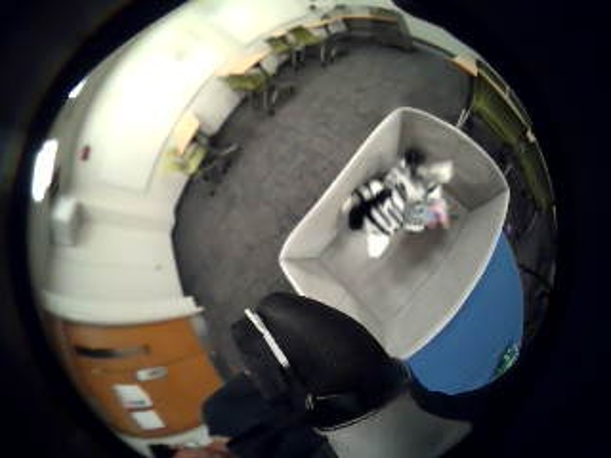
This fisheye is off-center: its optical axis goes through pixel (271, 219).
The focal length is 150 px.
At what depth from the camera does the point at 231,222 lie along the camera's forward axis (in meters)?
1.803

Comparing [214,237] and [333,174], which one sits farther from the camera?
[214,237]

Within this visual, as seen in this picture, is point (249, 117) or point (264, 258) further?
point (249, 117)

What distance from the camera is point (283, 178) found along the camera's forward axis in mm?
1479

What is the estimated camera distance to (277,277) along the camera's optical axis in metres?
1.331

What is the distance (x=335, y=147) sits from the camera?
121.2 centimetres

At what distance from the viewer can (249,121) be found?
199.5 cm

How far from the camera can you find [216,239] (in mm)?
1931

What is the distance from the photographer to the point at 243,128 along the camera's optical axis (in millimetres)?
2026

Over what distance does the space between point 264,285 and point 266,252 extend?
1.084 ft

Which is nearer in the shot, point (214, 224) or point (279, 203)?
point (279, 203)

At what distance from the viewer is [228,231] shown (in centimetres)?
182.0

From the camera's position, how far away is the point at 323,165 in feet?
4.115

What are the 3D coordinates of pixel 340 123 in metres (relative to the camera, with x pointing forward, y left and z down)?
(1.204, -0.678, -0.944)

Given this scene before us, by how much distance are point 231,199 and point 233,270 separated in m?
0.888

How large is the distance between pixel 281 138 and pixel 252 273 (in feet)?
5.087

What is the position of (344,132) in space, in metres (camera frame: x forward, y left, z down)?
(1.172, -0.684, -0.812)

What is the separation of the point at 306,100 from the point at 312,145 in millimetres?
745

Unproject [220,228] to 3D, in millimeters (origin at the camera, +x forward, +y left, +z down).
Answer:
(1920, 681, 120)

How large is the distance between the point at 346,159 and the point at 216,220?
1731 millimetres

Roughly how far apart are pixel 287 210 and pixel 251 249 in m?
0.571
